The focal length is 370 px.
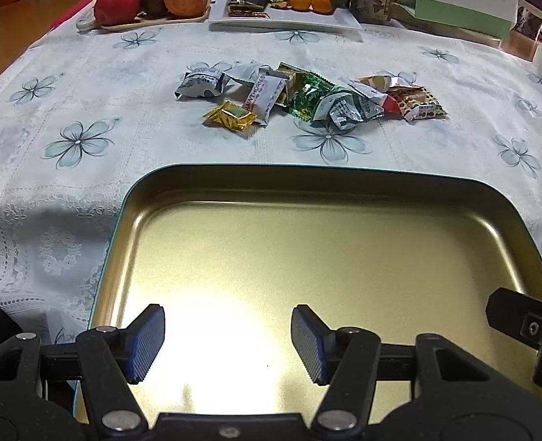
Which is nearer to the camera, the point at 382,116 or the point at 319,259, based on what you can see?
the point at 319,259

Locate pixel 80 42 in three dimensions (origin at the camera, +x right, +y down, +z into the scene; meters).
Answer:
(-0.314, -0.305, 0.507)

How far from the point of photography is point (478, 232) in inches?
11.11

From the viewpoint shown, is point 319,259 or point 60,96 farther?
point 60,96

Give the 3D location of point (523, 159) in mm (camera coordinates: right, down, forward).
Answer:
(314, -75, 370)

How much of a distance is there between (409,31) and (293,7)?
0.222 metres

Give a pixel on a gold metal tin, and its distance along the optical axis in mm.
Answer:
(325, 186), 280 mm

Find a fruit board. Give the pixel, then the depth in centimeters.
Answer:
(152, 23), 53.5 centimeters

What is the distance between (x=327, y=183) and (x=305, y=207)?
0.025 metres

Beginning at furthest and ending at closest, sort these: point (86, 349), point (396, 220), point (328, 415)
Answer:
point (396, 220) → point (86, 349) → point (328, 415)

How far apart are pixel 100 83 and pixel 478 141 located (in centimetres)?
47.5

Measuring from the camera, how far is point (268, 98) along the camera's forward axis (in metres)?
0.359

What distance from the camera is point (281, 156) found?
1.086 ft

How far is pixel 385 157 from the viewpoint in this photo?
0.341 meters

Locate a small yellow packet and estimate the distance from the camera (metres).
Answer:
(229,117), 0.344 metres

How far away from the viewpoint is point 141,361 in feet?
0.337

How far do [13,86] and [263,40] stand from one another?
15.20 inches

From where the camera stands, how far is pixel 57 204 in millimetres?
278

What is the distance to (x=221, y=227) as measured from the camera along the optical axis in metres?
0.266

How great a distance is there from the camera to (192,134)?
0.346 m
